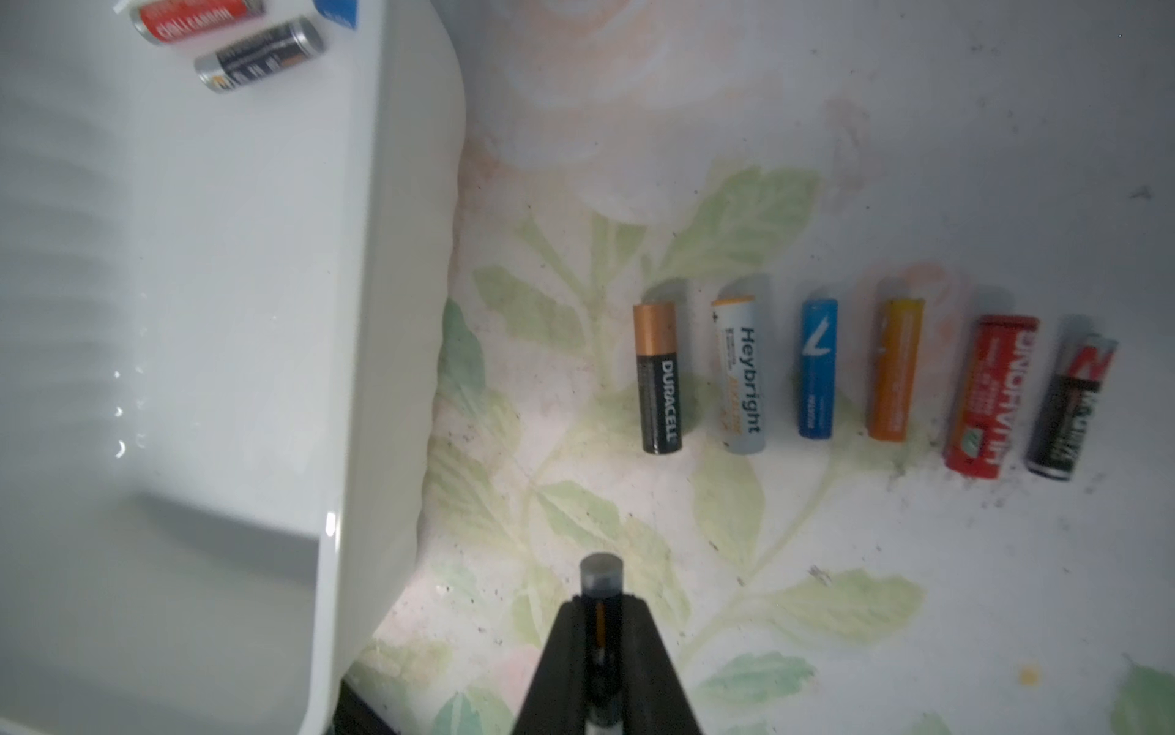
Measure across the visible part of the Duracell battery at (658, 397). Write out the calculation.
Actual span ≈ 4.6 cm
Opposite edges: (653, 304), (662, 453)
Span in the image = √((662 - 653)² + (453 - 304)²) = 149 px
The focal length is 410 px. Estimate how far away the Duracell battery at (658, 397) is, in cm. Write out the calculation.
Depth = focal length × actual span / span in the image = 410 × 4.6 / 149 = 12.7 cm
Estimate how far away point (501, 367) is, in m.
0.155
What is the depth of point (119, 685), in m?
0.137
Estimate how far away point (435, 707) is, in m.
0.184
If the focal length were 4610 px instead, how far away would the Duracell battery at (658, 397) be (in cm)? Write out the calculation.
Depth = focal length × actual span / span in the image = 4610 × 4.6 / 149 = 142.3 cm
